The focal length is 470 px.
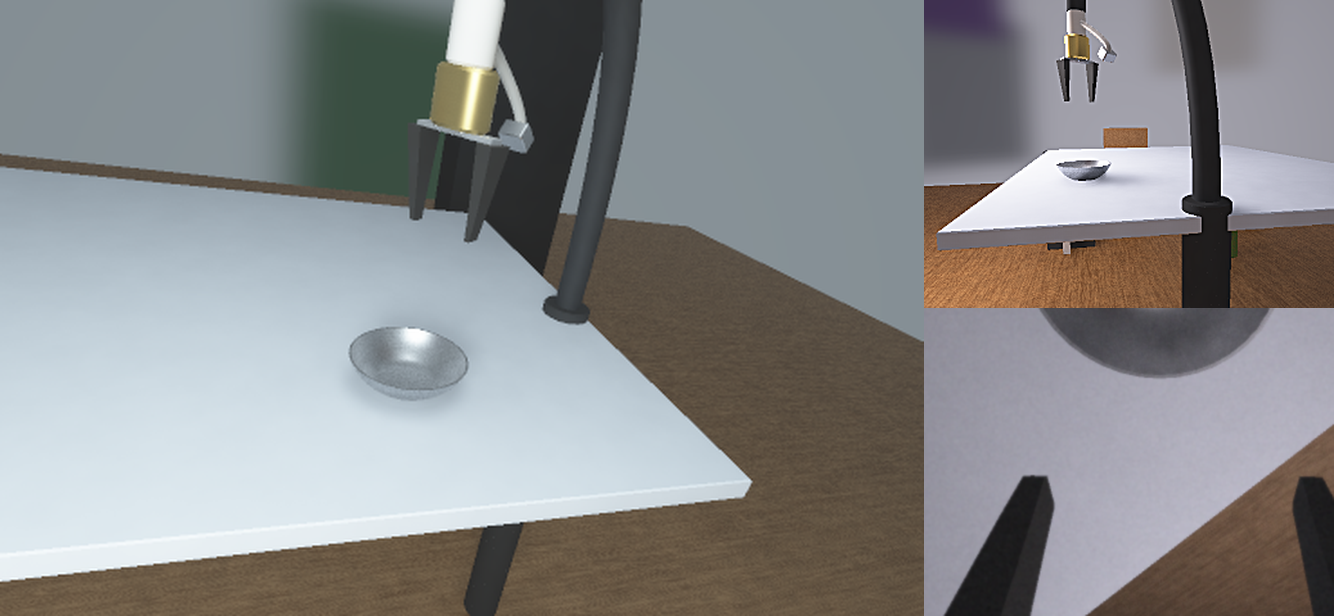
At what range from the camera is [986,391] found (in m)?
0.413

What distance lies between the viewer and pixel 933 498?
0.523m

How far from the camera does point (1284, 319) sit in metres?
0.336

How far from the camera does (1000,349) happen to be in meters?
0.381

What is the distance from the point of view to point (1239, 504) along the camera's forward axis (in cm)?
185.0

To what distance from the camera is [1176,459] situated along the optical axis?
0.453m

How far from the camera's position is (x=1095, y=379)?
393mm

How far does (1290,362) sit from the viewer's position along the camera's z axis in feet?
1.187
